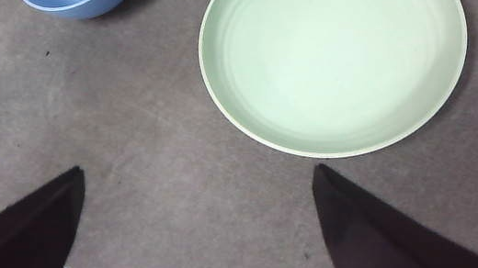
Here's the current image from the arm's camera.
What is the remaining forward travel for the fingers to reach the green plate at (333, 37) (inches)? approx. 9.1 inches
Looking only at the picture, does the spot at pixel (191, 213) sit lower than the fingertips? yes
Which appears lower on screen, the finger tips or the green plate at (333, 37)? the finger tips
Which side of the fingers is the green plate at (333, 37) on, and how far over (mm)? 112 millimetres to the right
